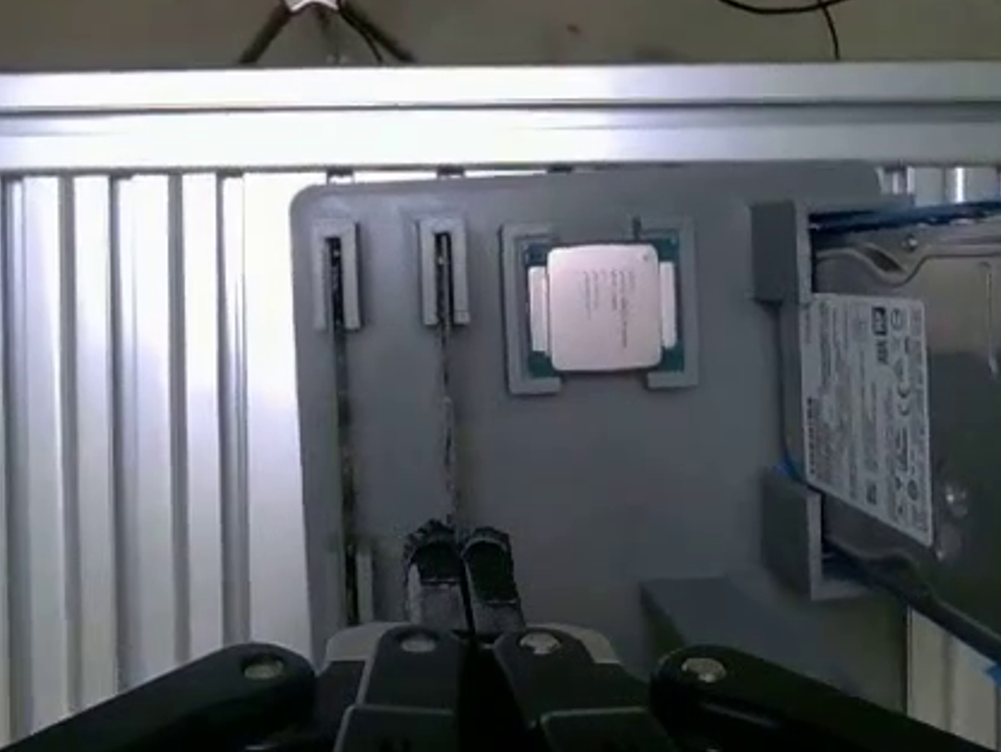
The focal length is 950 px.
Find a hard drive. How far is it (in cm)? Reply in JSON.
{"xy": [973, 448], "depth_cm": 21.3}
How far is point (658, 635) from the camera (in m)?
0.328
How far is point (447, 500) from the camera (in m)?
0.329
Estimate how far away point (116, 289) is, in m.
0.341
